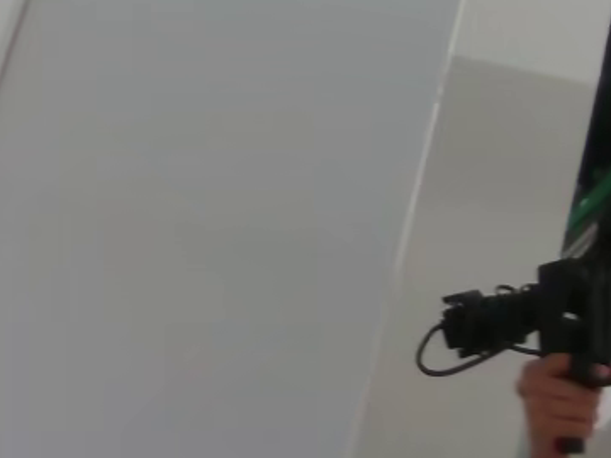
Would the point at (562, 90) be more than 4.2 m from the camera in this shot?
(a) Yes
(b) No
Answer: b
Range to the point at (606, 114)?
(a) 9.95 m
(b) 4.66 m
Answer: b
For this image, determine the depth of the point at (16, 209).
(a) 1.55 m
(b) 2.64 m
(c) 0.91 m
Answer: c
Which one is closer to the lens, the point at (73, 211) or the point at (511, 111), in this image?
(a) the point at (511, 111)
(b) the point at (73, 211)
Answer: b
